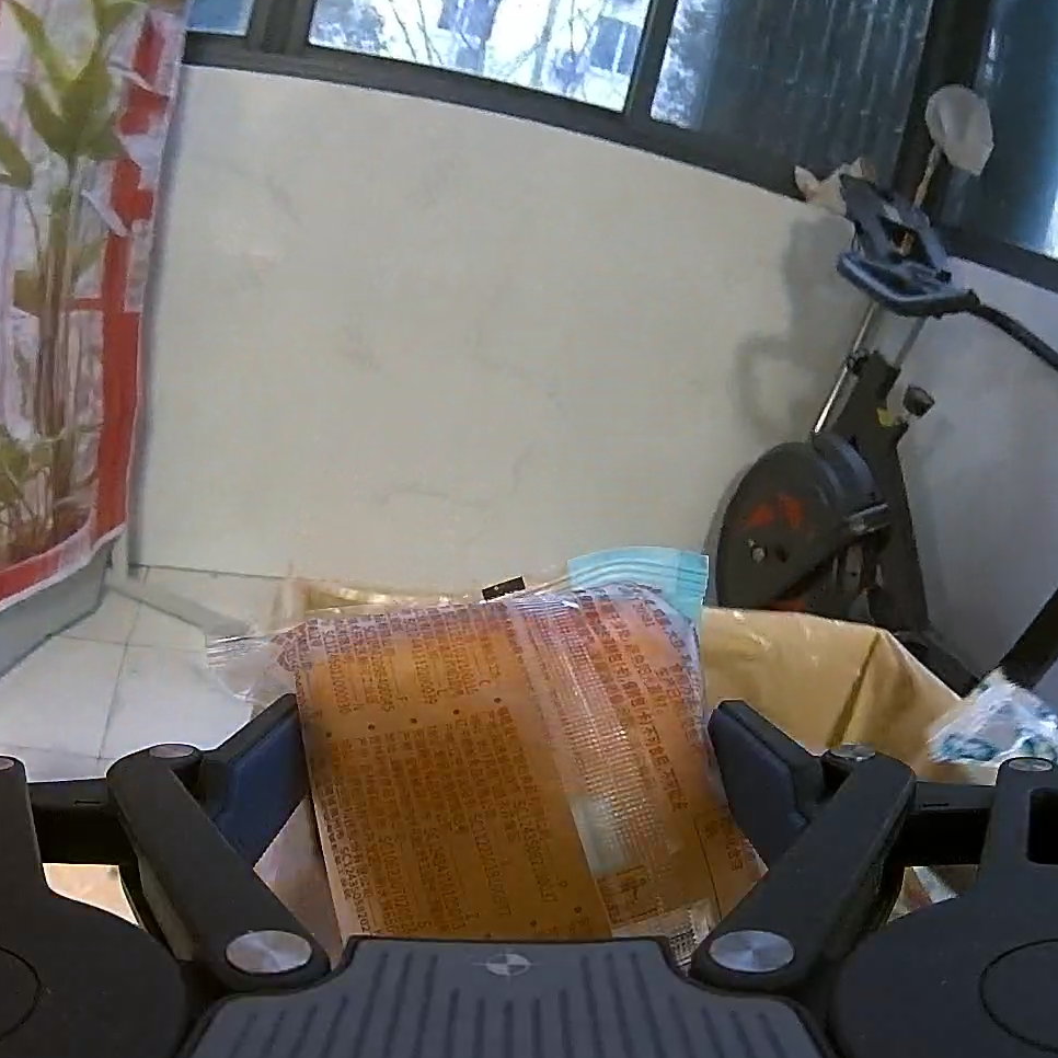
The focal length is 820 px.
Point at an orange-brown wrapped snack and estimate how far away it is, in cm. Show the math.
Position in the image: (514, 763)
Edge pixels: (314, 810), (711, 757)
Size in pixels = √((711 - 314)² + (810 - 757)²) = 401 px
Actual size ≈ 6.4 cm
Distance from the camera = focal length × actual size / size in pixels = 820 × 6.4 / 401 = 13.1 cm
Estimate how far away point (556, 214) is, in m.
1.458
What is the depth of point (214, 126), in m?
1.243
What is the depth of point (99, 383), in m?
1.120
